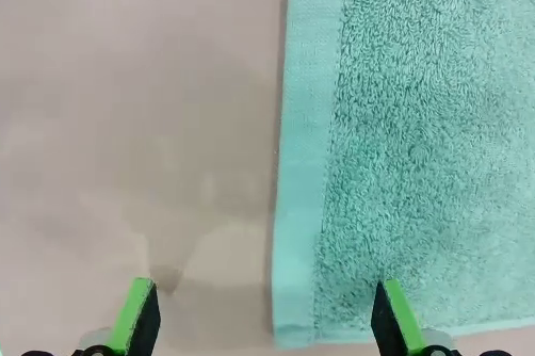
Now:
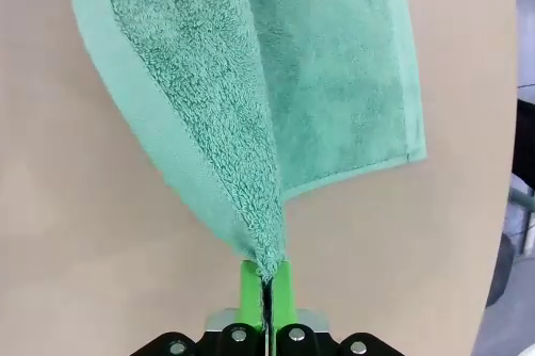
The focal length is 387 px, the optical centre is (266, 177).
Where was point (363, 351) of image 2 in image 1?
on the gripper
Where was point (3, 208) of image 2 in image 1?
[136, 267]
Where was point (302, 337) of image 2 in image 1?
on the gripper
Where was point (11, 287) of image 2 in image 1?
out of view
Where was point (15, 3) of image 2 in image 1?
out of view
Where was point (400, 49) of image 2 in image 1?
out of view
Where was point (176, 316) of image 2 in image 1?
out of view
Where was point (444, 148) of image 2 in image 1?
out of view
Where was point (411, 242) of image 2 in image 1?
out of view
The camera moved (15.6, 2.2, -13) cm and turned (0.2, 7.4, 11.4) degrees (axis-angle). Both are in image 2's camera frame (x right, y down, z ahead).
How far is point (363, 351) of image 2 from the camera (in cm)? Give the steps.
Same point in image 1: it moves with the camera, so can't triangulate
Estimated depth ≈ 9.5 cm
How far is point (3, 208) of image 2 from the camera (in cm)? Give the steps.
Same point in image 1: (136, 267)
Lens distortion: too large to triangulate
Estimated depth ≈ 26.8 cm
